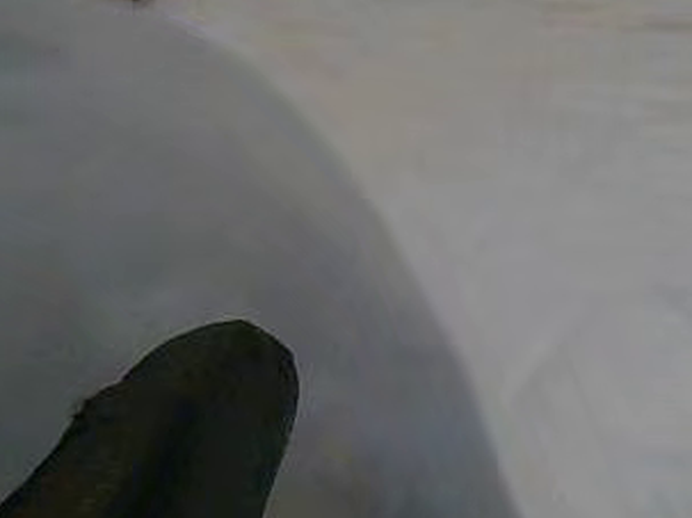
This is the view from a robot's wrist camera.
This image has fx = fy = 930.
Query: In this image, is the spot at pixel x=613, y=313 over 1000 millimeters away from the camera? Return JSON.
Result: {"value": false}
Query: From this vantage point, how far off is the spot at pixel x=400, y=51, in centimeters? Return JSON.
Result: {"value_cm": 86.3}
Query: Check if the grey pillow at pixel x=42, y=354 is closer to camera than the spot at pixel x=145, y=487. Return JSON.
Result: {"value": false}
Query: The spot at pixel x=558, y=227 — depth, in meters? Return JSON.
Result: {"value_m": 0.535}
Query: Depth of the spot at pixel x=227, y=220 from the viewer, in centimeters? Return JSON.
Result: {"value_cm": 25.7}
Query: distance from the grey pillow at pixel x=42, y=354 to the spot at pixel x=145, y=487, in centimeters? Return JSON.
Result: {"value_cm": 15.1}
